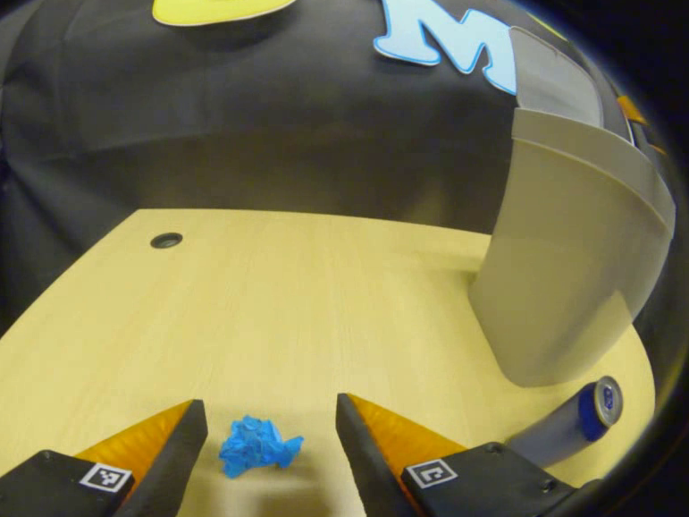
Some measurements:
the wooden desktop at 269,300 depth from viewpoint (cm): 30
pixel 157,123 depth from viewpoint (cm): 37
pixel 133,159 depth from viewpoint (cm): 40
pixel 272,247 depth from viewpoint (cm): 40
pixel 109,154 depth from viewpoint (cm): 38
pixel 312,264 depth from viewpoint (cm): 38
